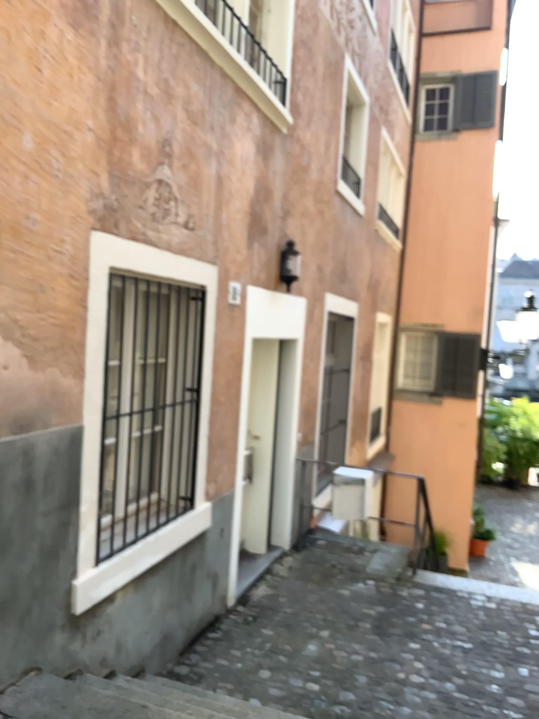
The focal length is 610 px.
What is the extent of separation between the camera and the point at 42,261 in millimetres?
2408

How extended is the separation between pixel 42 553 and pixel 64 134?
1728mm

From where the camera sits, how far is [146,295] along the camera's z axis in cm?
366

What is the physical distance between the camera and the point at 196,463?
3.92 meters

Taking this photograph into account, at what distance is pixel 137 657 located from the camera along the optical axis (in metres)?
3.38

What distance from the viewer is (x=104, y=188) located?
276cm

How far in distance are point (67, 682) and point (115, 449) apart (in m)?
1.24

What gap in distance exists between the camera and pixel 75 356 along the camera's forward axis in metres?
2.68

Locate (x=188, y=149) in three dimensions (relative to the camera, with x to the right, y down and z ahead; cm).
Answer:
(-48, -120, 349)

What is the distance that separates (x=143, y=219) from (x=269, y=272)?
6.18 feet

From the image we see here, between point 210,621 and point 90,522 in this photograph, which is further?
point 210,621

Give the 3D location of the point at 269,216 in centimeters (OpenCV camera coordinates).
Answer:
(-1, -111, 478)

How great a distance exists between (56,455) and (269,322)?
268 cm

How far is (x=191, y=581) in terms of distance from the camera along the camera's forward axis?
3.93 m

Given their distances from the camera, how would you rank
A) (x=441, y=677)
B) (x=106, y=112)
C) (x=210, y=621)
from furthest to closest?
1. (x=210, y=621)
2. (x=441, y=677)
3. (x=106, y=112)

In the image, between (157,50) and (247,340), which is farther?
(247,340)

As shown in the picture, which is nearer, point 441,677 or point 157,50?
point 157,50

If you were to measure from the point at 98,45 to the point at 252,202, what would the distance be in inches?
76.3

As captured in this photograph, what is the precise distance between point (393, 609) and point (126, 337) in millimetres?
2931

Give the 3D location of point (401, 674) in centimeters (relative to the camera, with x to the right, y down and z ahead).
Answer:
(82, 198, 379)

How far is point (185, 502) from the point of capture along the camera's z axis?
3.92m

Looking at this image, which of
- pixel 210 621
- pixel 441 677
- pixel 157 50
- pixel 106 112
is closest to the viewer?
pixel 106 112

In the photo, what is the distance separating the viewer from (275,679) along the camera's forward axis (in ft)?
12.0
